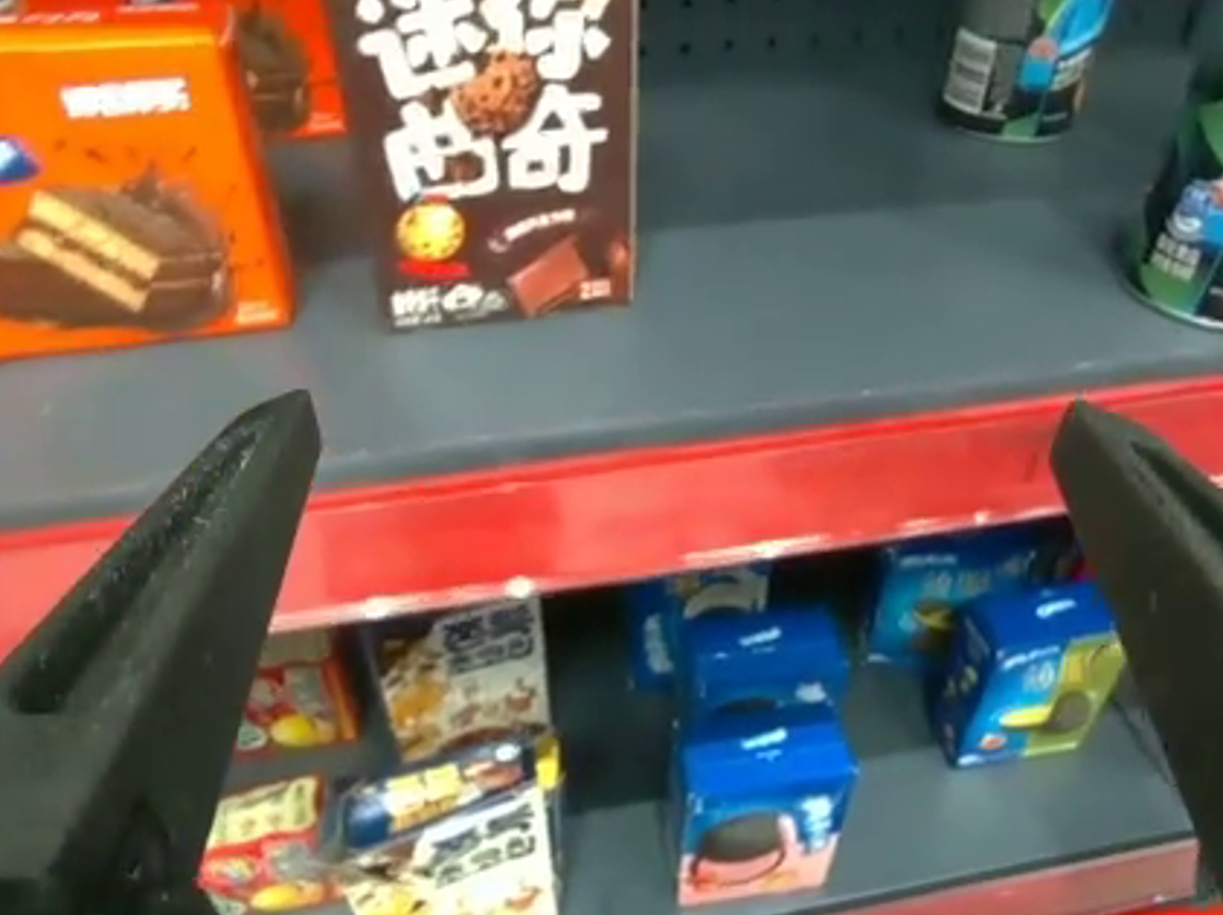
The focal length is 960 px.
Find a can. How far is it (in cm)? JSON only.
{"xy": [1038, 76], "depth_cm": 44.5}
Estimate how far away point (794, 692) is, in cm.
59.9
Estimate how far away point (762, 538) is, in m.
0.319
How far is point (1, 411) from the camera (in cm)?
31.1
